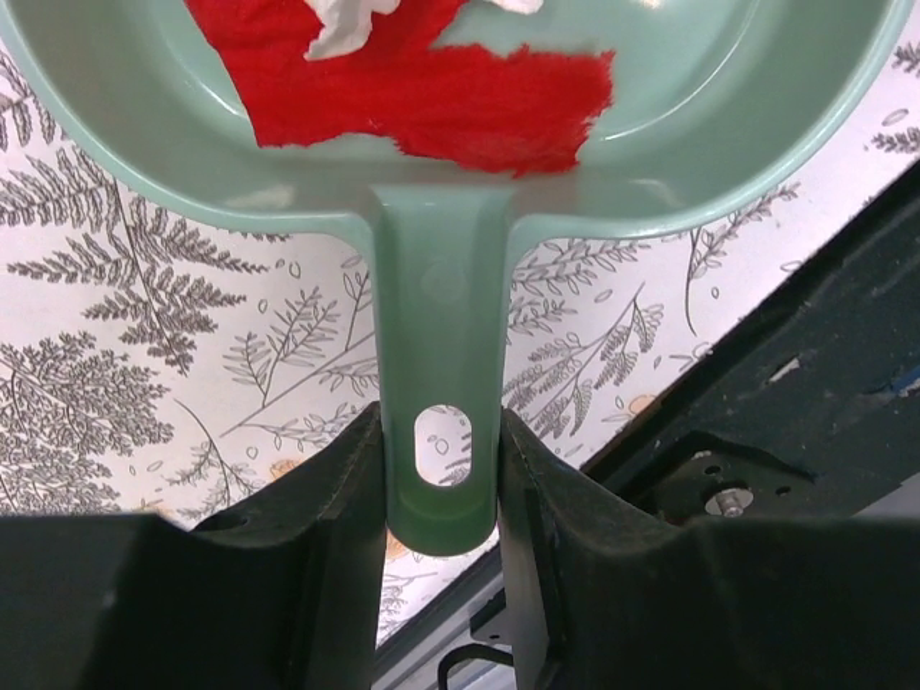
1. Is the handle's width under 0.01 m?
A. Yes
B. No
B.
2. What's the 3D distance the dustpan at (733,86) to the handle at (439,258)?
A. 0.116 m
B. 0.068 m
B.
